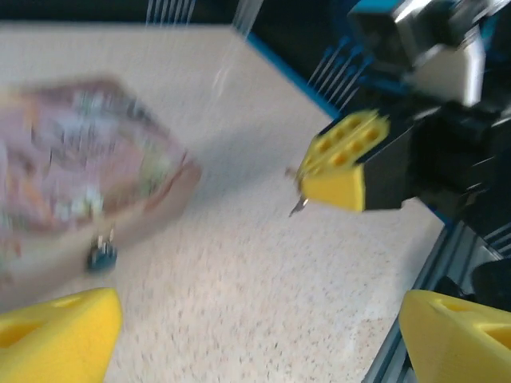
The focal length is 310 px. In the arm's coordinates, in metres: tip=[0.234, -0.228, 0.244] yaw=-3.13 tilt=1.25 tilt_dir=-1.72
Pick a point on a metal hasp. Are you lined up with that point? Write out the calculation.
Metal hasp: pixel (101, 259)
Where the gripper would land if lowered straight down: below the picture
Offset right in the picture ≈ -0.064 m
Offset up in the picture ≈ 0.104 m
Picture right, in the arm's axes = (cos(yaw), sin(yaw)) = (cos(-3.13), sin(-3.13)) = (-1.000, -0.012)
Picture up, in the arm's axes = (-sin(yaw), cos(yaw)) = (0.012, -1.000)
Move = offset right · picture right + offset up · picture up = -0.064 · (-1.000, -0.012) + 0.104 · (0.012, -1.000) = (0.065, -0.103) m
New position = tip + move = (0.234, -0.228) + (0.065, -0.103) = (0.299, -0.331) m
Distance to move = √(0.065² + (-0.103)²) = 0.122 m
Lined up (within 0.02 m)? 0.122 ≥ 0.02, so no
